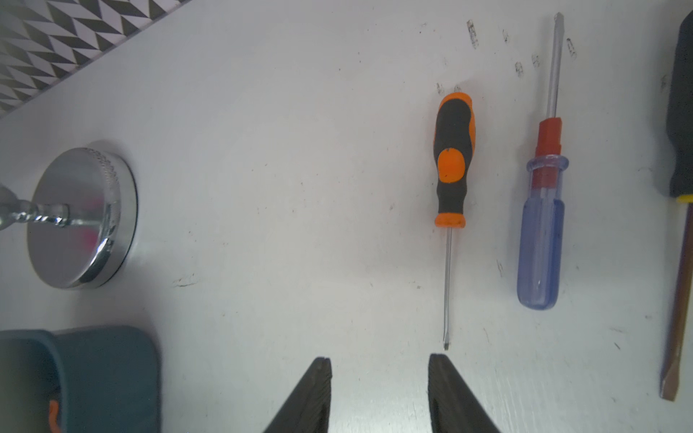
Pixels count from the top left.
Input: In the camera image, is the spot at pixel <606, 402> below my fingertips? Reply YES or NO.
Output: YES
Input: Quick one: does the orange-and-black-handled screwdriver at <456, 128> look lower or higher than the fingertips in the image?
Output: higher
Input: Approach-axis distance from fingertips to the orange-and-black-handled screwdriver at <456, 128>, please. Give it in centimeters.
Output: 9.6 centimetres
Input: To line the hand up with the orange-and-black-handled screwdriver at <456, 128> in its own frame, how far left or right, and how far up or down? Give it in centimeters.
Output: right: 5.1 centimetres; up: 7.2 centimetres
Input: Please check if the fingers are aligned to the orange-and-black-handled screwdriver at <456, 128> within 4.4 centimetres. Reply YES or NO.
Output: NO
